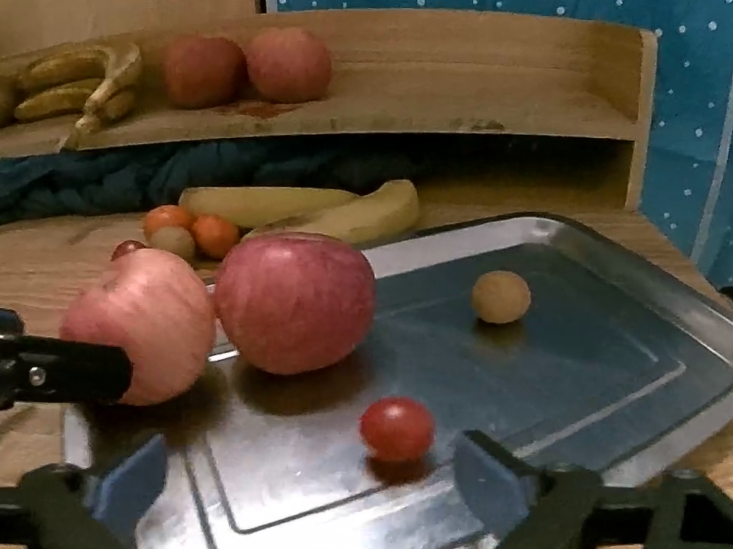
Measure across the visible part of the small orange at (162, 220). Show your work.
Physical size ≈ 3.2 cm
Edges: (142, 226), (190, 213)
Size in the image = √((190 − 142)² + (226 − 213)²) = 50 px
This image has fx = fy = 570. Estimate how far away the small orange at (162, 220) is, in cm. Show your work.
Depth = focal length × physical size ÷ size in the image = 570 × 3.2 ÷ 50 = 36.5 cm
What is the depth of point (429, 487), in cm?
18.5
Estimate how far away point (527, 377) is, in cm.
23.0
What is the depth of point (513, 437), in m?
0.201
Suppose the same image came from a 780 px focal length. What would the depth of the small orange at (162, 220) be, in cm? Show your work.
Depth = focal length × physical size ÷ size in the image = 780 × 3.2 ÷ 50 = 49.9 cm
